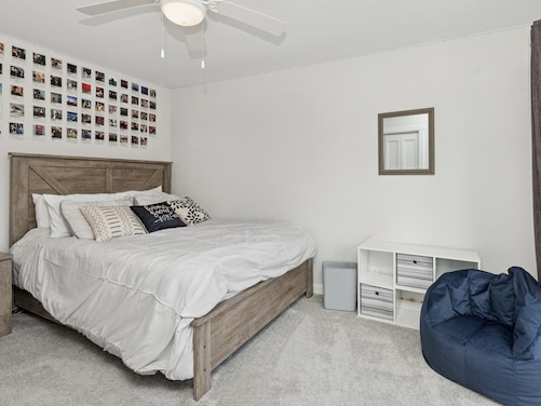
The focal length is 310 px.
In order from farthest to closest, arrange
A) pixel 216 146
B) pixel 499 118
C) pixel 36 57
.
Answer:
1. pixel 216 146
2. pixel 36 57
3. pixel 499 118

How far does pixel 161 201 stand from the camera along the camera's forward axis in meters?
3.53

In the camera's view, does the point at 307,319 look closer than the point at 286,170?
Yes

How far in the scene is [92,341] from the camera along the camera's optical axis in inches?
89.6

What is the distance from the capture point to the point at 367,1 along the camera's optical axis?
2.05 m

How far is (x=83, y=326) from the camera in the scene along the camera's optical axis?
2.18 m

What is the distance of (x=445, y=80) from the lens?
2546mm

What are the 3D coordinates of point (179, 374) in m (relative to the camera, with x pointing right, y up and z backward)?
(-0.46, -0.88, -1.68)

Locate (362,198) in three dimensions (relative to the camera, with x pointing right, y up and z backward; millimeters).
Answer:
(900, 50, -2978)

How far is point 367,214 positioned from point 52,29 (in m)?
3.14

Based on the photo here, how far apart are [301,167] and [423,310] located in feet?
5.86

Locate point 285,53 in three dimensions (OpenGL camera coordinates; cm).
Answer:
(15, 143, -294)

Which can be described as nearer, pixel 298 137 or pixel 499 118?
pixel 499 118

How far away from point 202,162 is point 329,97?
71.5 inches

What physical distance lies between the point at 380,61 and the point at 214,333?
267 cm

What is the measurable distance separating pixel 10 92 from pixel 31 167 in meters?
0.66

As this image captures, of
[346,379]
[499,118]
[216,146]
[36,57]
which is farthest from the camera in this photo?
[216,146]

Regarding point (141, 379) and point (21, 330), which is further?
point (21, 330)

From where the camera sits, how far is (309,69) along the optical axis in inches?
126

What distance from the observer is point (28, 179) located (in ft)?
9.71

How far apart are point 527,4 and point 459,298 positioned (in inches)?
81.9

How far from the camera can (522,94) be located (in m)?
2.28

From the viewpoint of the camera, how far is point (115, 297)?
78.8 inches
